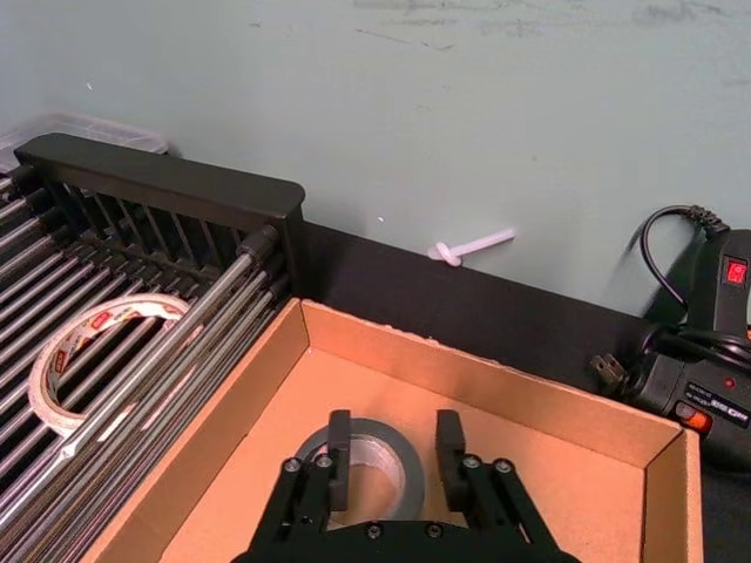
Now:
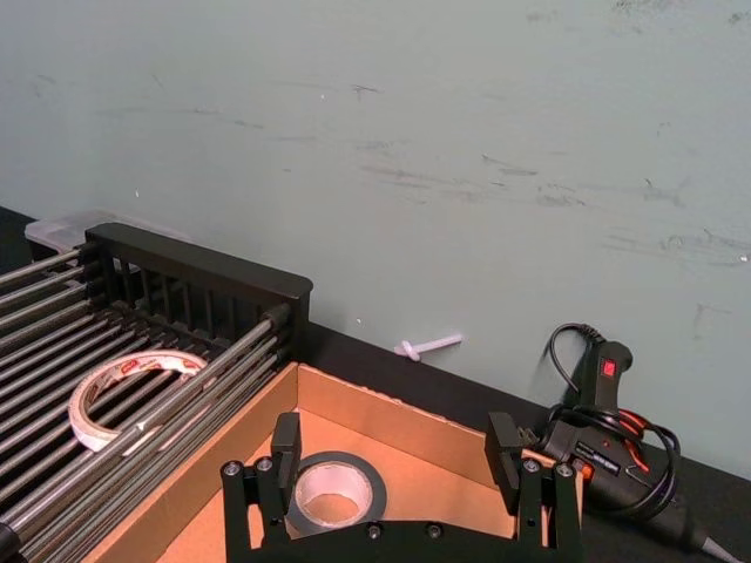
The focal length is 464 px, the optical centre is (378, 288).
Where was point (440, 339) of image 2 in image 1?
[486, 237]
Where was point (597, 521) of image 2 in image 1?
[710, 478]
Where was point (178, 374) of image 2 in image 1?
[162, 321]
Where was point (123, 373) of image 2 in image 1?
[96, 329]
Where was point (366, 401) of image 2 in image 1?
[392, 342]
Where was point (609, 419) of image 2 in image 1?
[735, 349]
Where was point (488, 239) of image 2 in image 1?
[550, 94]
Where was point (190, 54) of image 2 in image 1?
out of view
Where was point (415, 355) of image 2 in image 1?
[455, 260]
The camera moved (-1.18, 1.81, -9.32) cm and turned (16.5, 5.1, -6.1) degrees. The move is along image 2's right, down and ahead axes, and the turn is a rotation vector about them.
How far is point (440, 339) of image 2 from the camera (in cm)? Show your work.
Match in image 1: (486, 237)
Lens distortion: small
Without the rotation = (486, 237) rotated by (-16.5, -5.1, 6.1) degrees = (442, 381)
Parallax in y = 381 − 339 = 42 px
Pixels from centre = 381 − 288 = 93 px
Depth = (focal length × move down − pixels from centre × move ahead) / parallax = (464 × 1.81 − 93 × (-9.32)) / 42 = (839.84 − (-866.76)) / 42 = 1706.6 / 42 = 40.6 cm
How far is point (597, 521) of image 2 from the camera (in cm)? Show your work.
Match in image 1: (710, 478)
Lens distortion: small
Without the rotation = (710, 478) rotated by (-16.5, -5.1, 6.1) degrees = (675, 681)
Parallax in y = 681 − 521 = 160 px
Pixels from centre = 681 − 288 = 393 px
Depth = (focal length × move down − pixels from centre × move ahead) / parallax = (464 × 1.81 − 393 × (-9.32)) / 160 = (839.84 − (-3662.76)) / 160 = 4502.6 / 160 = 28.1 cm
